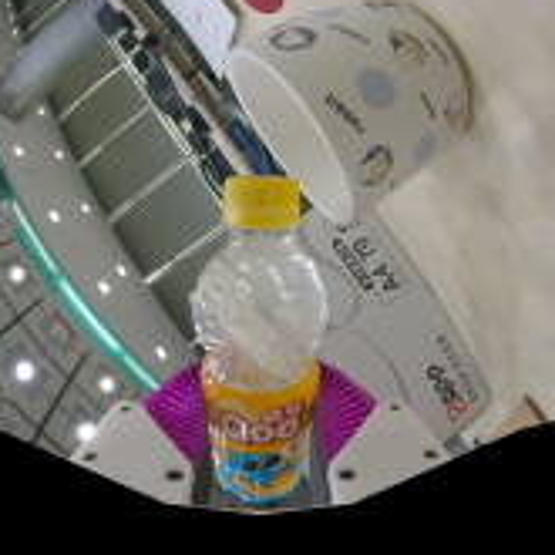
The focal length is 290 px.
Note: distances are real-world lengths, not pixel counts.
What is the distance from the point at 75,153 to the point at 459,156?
6.41 meters

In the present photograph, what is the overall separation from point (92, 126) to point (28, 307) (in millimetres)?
4265

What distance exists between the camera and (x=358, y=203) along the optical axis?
10.0cm

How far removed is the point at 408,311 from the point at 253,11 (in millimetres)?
325

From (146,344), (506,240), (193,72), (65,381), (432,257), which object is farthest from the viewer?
(146,344)

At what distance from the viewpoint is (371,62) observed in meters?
0.07

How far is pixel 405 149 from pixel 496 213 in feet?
0.29

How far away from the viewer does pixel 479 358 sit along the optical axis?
24.6 centimetres

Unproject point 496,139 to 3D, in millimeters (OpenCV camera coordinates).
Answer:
(103, -59, 94)

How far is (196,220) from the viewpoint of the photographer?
488.7cm

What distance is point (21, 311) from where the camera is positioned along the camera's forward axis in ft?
6.21

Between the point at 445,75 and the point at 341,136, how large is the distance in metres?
0.06

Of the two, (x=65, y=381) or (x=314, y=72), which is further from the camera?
(x=65, y=381)

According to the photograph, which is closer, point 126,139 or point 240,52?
point 240,52

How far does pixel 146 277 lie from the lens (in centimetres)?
497.8

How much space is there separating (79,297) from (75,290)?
9.1 cm

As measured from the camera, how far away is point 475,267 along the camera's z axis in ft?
0.58

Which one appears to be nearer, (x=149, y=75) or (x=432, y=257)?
(x=432, y=257)

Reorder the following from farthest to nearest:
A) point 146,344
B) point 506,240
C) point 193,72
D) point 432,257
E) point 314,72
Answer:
point 146,344, point 193,72, point 432,257, point 506,240, point 314,72

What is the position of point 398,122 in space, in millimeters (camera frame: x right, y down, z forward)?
(40, -49, 80)

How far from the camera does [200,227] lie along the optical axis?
4.91 m

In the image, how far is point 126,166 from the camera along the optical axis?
461.4cm

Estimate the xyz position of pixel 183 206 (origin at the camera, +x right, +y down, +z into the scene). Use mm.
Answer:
(-1636, -1214, 4831)
